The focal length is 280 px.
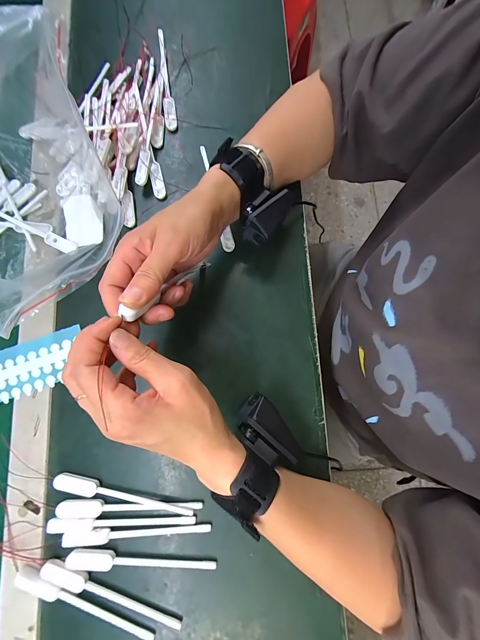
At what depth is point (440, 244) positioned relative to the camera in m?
0.230

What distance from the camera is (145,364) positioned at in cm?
19.6

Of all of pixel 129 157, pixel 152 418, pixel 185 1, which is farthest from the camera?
pixel 185 1

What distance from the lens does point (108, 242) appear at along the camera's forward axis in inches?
12.06

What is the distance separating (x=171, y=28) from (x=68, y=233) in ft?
1.102

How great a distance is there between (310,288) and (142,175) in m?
0.242

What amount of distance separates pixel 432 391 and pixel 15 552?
1.375ft

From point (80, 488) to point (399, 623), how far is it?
11.85 inches

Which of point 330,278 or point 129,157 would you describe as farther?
point 330,278

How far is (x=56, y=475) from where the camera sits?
0.292 m

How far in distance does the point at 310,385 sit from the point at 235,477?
14.0cm

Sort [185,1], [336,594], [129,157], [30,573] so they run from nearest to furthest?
1. [336,594]
2. [30,573]
3. [129,157]
4. [185,1]

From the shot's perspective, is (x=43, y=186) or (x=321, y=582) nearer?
(x=321, y=582)

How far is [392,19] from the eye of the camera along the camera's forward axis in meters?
1.550

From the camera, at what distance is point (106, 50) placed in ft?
1.218

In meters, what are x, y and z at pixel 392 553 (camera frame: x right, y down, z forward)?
(0.128, 0.197, 0.233)

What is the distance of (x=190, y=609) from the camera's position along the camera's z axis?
275 mm

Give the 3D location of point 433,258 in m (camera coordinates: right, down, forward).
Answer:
(0.166, -0.052, 0.236)

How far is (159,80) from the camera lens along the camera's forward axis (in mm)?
355

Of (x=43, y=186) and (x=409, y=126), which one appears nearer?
(x=409, y=126)

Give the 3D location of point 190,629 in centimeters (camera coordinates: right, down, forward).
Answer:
(-4.9, 30.3, 27.0)

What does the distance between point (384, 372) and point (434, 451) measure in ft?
0.243

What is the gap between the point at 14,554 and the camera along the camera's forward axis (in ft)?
0.901
